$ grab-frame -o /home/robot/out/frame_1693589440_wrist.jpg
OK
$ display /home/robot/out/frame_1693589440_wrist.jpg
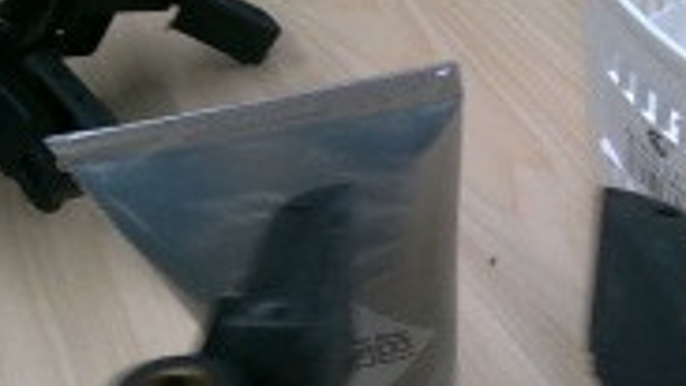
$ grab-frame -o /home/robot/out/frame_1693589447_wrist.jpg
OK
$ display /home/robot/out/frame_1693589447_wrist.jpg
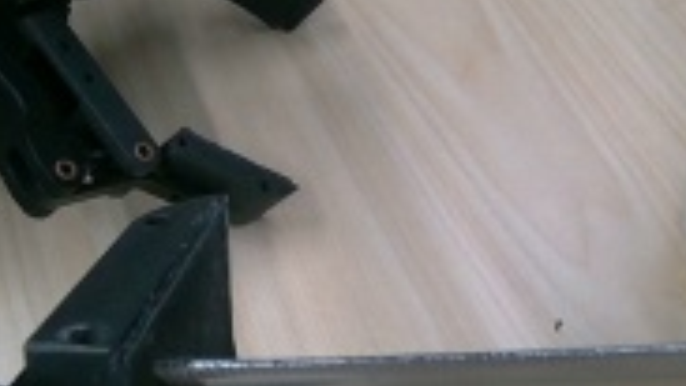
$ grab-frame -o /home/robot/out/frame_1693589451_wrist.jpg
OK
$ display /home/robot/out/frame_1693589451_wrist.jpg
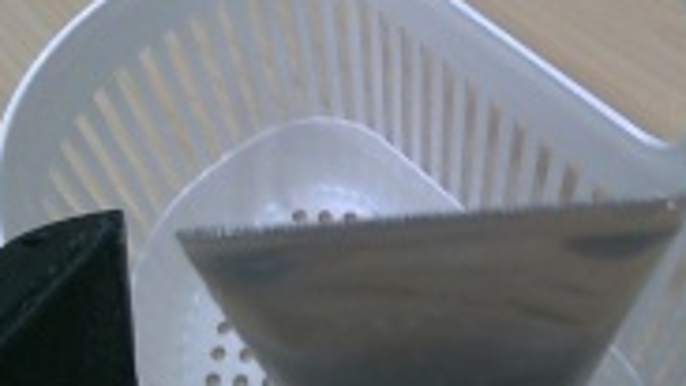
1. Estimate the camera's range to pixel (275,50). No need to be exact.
The distance from the camera to pixel (275,50) is 233 mm.
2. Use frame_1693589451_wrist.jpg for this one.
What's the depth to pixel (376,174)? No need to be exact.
The distance from the camera to pixel (376,174) is 259 mm.
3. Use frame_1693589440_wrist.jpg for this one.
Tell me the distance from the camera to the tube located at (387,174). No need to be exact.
The estimated depth of the tube located at (387,174) from the camera is 109 mm.
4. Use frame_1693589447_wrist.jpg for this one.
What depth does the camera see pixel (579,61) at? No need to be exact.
Looking through the camera, pixel (579,61) is about 280 mm away.
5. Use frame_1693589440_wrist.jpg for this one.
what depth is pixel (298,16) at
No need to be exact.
In camera coordinates, pixel (298,16) has a depth of 369 mm.
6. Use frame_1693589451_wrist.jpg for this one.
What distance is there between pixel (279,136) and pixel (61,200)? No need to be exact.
The 3D distance between pixel (279,136) and pixel (61,200) comes to 84 mm.
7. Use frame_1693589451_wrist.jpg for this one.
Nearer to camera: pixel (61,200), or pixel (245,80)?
Pixel (61,200) and pixel (245,80) differ in depth, and the closer of them is pixel (61,200).
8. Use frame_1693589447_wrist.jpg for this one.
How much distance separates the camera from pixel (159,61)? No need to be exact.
As far as I can tell, pixel (159,61) is 298 mm from the camera.
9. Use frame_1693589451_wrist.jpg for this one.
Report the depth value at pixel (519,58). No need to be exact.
The z-distance from the camera to pixel (519,58) is 172 mm.
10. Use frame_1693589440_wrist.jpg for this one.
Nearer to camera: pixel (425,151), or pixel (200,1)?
Measured from the camera, the closer of pixel (425,151) and pixel (200,1) is pixel (425,151).
